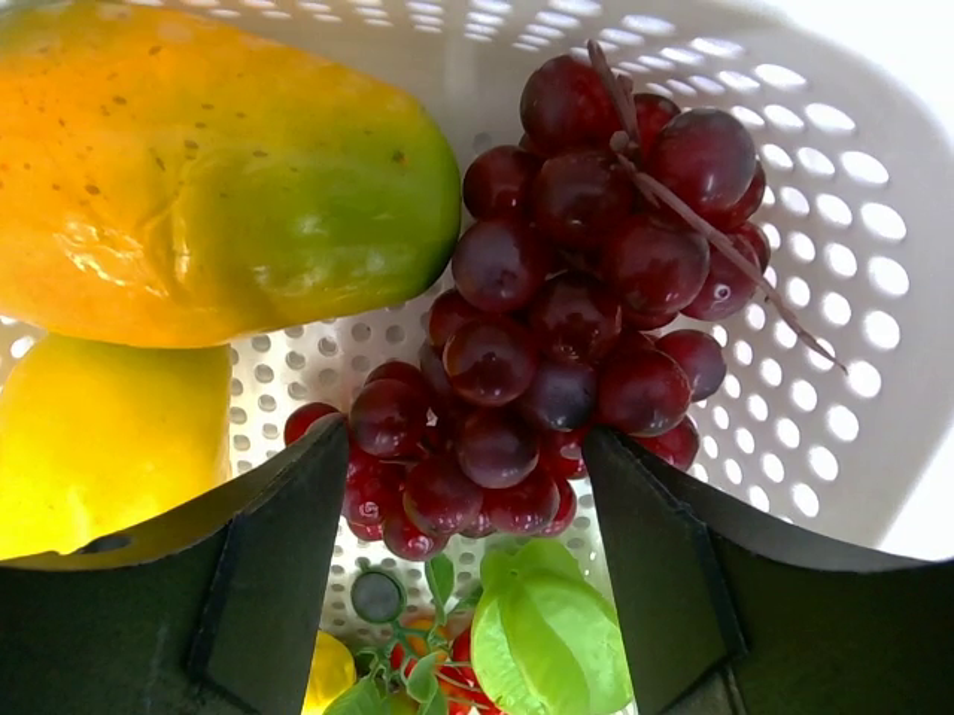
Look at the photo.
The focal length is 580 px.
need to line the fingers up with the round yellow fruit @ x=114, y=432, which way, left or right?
It's left for the round yellow fruit @ x=114, y=432.
